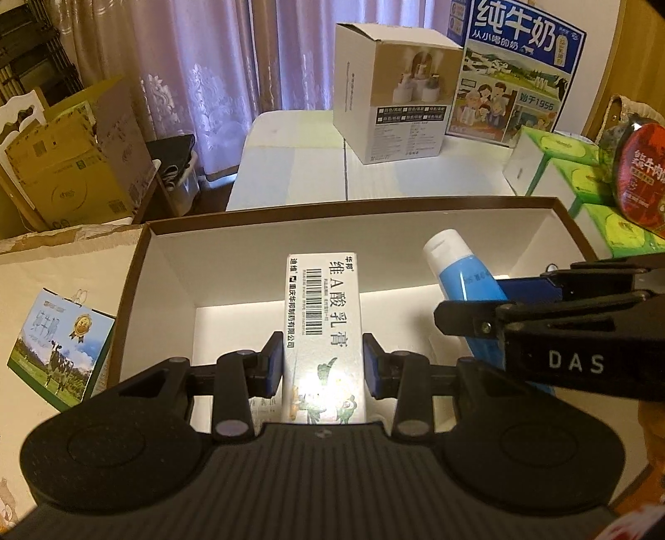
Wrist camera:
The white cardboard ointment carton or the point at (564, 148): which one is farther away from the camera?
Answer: the point at (564, 148)
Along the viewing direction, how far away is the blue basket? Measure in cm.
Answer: blue basket not visible
